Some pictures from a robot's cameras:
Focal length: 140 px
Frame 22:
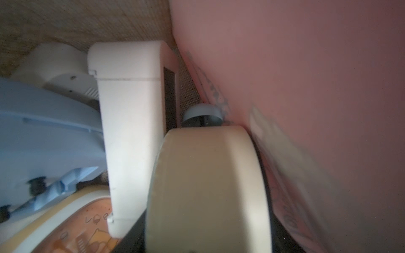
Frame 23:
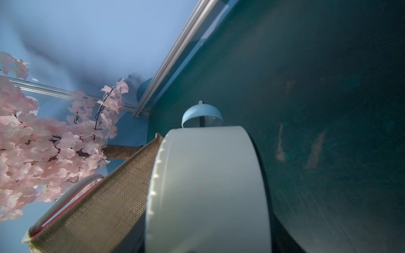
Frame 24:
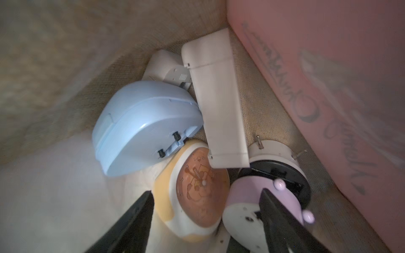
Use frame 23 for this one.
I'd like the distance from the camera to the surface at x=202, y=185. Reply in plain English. Around 2.4 inches.
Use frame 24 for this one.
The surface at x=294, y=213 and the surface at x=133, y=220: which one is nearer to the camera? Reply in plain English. The surface at x=133, y=220, it seems.
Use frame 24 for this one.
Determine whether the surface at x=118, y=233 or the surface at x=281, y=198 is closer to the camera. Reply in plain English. The surface at x=118, y=233 is nearer the lens.
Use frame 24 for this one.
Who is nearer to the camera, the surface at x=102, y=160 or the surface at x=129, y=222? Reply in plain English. The surface at x=129, y=222 is the nearer one.
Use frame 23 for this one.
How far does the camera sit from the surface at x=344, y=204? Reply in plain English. Depth: 6.3 inches.
